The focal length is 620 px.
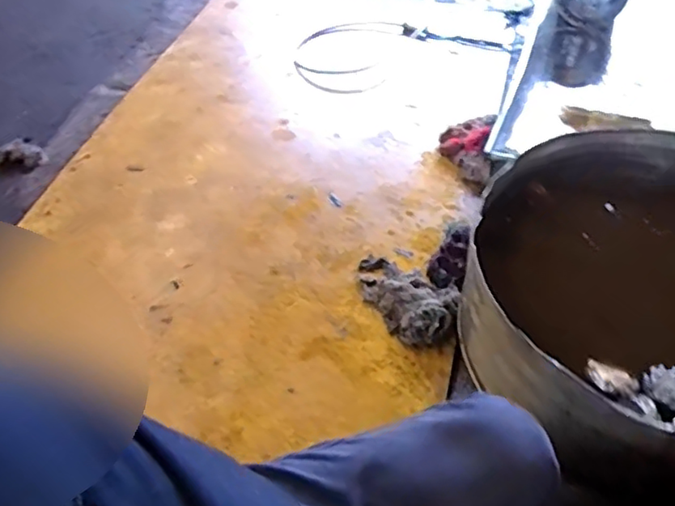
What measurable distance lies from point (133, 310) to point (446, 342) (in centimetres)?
58.7

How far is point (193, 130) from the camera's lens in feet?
4.86

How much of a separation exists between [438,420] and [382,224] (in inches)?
29.93

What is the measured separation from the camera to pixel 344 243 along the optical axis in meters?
1.24

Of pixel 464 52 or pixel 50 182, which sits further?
pixel 464 52

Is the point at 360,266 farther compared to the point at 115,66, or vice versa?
the point at 115,66

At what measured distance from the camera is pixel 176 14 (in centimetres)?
178.9

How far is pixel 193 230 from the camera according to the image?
1.30 meters

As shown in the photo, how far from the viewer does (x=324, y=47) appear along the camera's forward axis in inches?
65.54

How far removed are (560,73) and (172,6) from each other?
3.682 feet

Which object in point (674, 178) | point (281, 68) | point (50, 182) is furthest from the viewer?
point (281, 68)

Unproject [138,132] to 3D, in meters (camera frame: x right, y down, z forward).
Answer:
(-0.459, -0.280, 1.453)

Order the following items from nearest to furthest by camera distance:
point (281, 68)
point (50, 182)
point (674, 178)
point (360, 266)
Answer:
point (674, 178)
point (360, 266)
point (50, 182)
point (281, 68)

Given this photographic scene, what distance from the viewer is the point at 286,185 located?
4.424ft

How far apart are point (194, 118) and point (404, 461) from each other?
1176 millimetres

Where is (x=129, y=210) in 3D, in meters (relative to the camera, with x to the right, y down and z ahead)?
(-0.443, -0.091, 1.347)

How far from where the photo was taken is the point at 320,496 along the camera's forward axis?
504 mm

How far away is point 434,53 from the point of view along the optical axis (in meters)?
1.62

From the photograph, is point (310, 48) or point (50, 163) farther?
point (310, 48)

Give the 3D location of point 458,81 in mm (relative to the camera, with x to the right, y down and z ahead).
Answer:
(304, -431, 1525)

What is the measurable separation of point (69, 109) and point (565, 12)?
4.218ft

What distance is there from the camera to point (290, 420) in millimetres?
1022

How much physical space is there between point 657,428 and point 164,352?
2.622 ft
